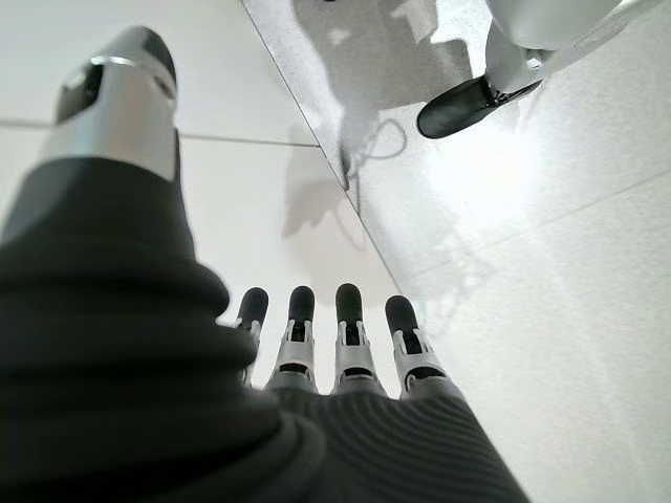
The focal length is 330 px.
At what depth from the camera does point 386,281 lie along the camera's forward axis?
505mm

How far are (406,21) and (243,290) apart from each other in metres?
0.53

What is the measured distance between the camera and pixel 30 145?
0.13 metres

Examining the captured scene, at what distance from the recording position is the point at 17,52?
14.7 cm

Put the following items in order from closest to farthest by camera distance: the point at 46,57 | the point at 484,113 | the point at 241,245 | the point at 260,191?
1. the point at 46,57
2. the point at 241,245
3. the point at 260,191
4. the point at 484,113

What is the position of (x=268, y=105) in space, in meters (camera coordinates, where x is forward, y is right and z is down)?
(0.407, -0.054, -0.157)

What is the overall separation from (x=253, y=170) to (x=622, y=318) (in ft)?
2.12

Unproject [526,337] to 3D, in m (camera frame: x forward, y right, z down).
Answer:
(0.599, 0.381, 0.187)

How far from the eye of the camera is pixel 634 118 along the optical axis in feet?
1.60

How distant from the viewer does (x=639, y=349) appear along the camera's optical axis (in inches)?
21.97

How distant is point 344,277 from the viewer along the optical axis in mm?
361

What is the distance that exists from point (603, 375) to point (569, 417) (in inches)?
3.93

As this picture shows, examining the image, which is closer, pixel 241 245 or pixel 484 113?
pixel 241 245

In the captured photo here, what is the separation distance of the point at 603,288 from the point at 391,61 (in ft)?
1.66

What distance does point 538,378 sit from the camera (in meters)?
0.61

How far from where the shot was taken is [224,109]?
0.977ft

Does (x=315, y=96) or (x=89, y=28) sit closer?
(x=89, y=28)

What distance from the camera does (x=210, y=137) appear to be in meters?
0.26

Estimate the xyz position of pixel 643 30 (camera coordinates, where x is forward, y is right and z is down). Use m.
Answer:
(0.463, 0.456, -0.279)

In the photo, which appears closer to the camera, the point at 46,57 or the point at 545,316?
the point at 46,57

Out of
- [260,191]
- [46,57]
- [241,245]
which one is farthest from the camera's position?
[260,191]

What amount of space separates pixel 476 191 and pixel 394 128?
174mm

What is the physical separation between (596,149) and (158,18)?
1.968 ft
